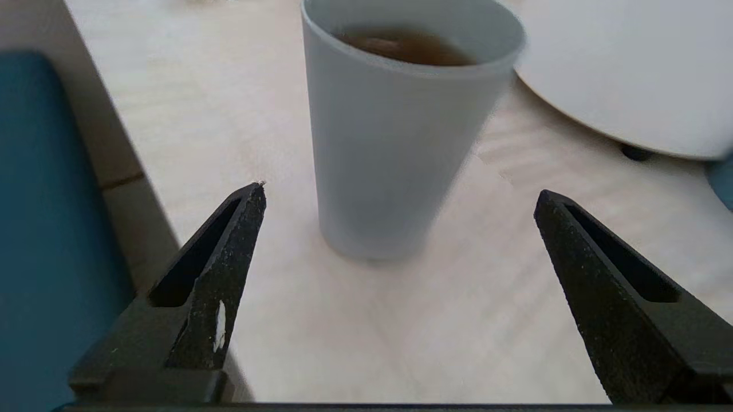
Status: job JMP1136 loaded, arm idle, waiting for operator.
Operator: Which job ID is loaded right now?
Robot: JMP1136
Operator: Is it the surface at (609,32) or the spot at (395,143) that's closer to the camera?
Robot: The spot at (395,143) is nearer.
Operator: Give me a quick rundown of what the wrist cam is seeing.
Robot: A frosted, tapered cup holding brown liquid stands on a pale wood-look surface, between two open gripper fingers. A round white object sits at the upper right, and something blue is along the left edge.
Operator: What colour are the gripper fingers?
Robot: Black
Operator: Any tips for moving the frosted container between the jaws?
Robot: Keep it upright and grip gently; it has liquid in it.
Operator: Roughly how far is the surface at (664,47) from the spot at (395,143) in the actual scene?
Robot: roughly 21 cm
